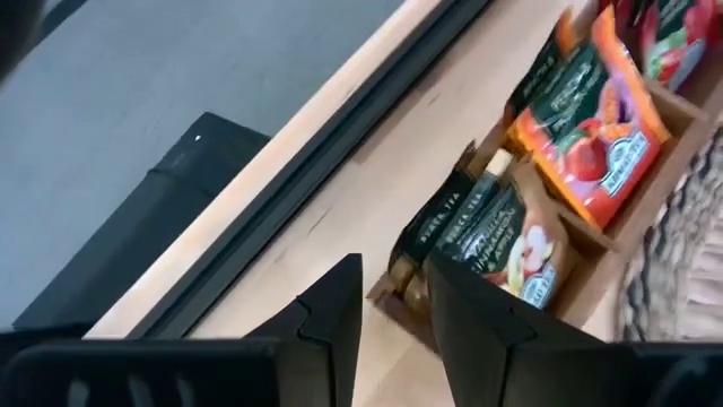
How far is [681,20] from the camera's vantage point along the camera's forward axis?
16.8 cm

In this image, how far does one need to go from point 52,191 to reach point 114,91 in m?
0.368

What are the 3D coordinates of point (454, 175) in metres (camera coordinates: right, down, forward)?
(0.035, -0.012, 0.143)

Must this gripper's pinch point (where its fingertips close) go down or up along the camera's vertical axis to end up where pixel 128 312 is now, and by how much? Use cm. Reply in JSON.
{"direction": "down", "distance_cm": 3.8}

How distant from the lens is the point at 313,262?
20.7 centimetres

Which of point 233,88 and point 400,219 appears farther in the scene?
point 233,88

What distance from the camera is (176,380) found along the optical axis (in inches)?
1.40

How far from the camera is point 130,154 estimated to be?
1130 mm

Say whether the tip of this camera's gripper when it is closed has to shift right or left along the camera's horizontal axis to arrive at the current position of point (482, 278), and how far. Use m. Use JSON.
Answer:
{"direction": "right", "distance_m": 0.018}

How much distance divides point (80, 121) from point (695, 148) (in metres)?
1.479

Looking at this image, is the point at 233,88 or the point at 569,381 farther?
the point at 233,88

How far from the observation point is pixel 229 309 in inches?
8.01

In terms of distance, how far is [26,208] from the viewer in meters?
1.109

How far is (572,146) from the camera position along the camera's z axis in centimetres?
15.3

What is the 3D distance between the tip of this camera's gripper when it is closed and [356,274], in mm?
23

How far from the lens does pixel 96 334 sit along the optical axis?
19.5 cm

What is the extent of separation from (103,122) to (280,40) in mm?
627

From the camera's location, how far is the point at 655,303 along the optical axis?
0.623 ft

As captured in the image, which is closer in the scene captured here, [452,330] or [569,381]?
[569,381]

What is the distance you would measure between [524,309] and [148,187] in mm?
659

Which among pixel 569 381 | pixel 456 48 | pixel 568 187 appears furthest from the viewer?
pixel 456 48

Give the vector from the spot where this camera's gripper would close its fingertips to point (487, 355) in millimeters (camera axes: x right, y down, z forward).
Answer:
(12, 8, -44)

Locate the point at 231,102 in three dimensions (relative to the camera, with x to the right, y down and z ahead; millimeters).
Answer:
(-418, -330, 1149)

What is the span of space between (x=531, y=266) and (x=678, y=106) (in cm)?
10.7

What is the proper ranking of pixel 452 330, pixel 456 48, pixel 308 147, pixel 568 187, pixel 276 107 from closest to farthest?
pixel 452 330 → pixel 568 187 → pixel 308 147 → pixel 456 48 → pixel 276 107

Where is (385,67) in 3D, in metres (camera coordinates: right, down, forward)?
(0.013, -0.082, 0.213)

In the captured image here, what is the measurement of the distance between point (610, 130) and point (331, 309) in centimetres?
15.6
